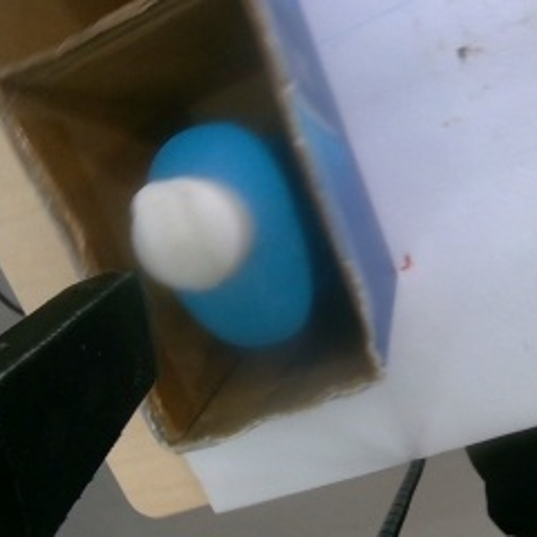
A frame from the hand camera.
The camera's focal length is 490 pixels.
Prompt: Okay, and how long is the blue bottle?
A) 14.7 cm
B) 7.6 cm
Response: B

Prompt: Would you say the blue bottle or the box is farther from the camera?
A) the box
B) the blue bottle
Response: A

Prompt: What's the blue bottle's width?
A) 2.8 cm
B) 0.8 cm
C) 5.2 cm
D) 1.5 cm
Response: C

